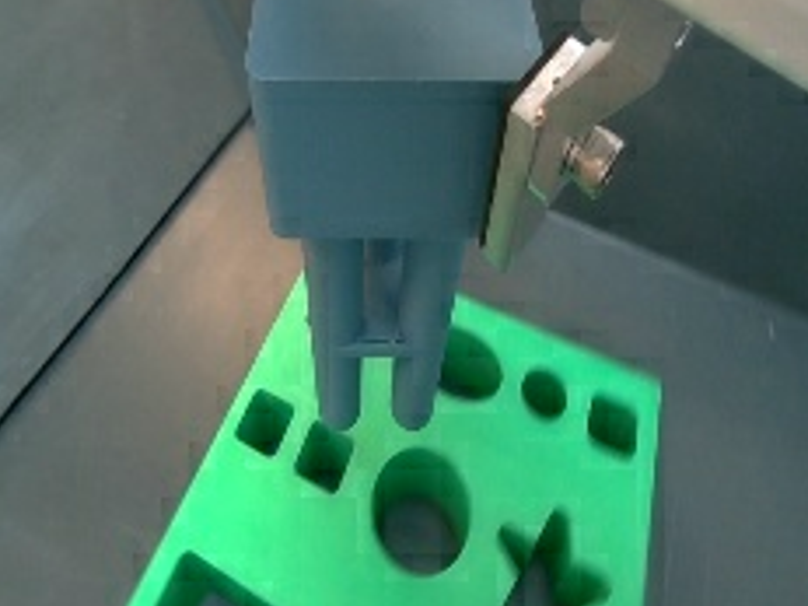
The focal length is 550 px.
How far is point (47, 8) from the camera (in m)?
0.43
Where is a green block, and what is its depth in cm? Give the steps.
Location: (501, 544)
Opposite edges: (191, 487), (648, 524)
Size in the image = √((648 − 191)² + (524 − 487)²) = 458 px
Actual size ≈ 24.2 cm
Distance = focal length × actual size / size in the image = 550 × 24.2 / 458 = 29.1 cm
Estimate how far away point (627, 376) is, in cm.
32.5
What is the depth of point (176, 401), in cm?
37.6
